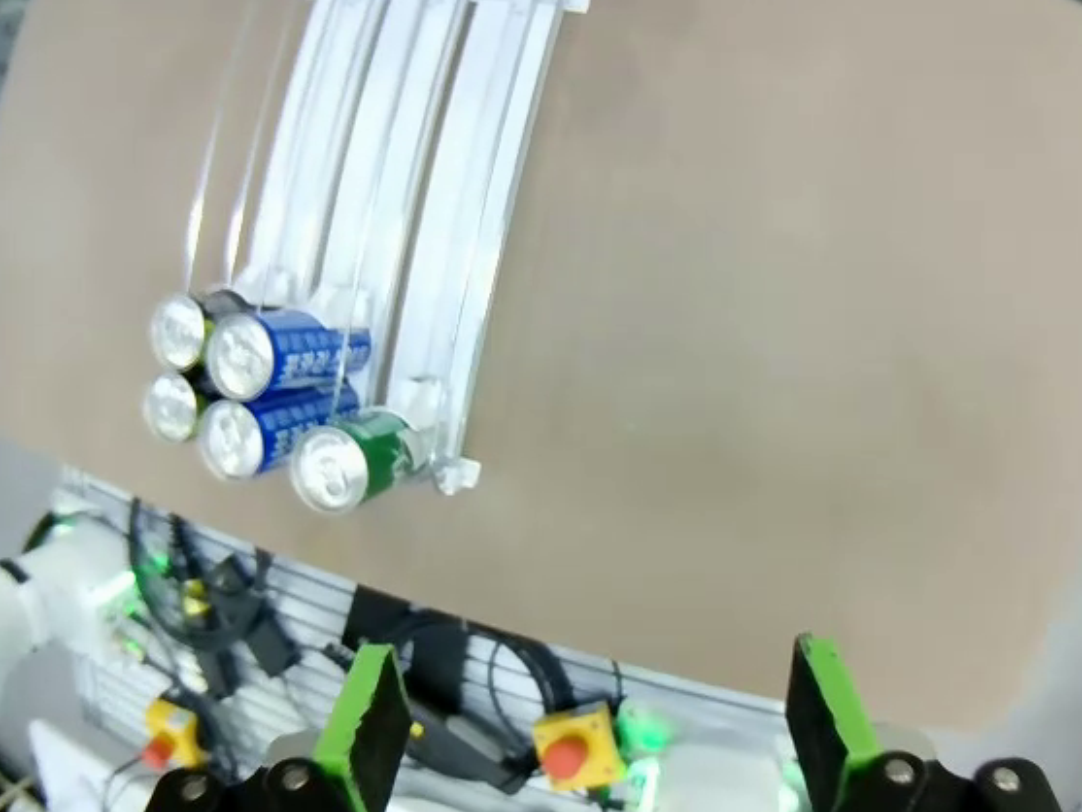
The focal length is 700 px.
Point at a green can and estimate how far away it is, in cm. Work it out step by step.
Position in the image: (350, 457)
Edges: (339, 420), (377, 494)
Apparent size = sqrt((377 - 339)**2 + (494 - 420)**2) = 83 px
True size ~ 4.8 cm
Depth = focal length * true size / apparent size = 700 * 4.8 / 83 = 40.5 cm
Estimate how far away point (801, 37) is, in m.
0.428
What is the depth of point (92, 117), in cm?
51.6
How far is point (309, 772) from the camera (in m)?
0.101
